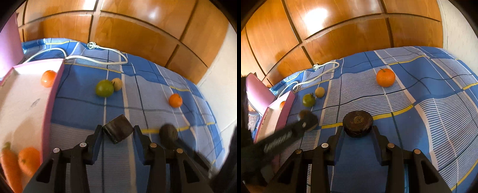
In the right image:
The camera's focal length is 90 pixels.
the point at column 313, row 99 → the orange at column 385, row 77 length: 16.6 cm
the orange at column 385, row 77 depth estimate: 15.9 cm
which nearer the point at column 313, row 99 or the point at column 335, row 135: the point at column 335, row 135
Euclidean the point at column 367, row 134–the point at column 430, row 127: 8.8 cm
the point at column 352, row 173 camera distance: 8.9 cm
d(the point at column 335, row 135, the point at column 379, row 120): 7.0 cm
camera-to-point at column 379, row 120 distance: 13.3 cm
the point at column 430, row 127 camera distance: 8.8 cm
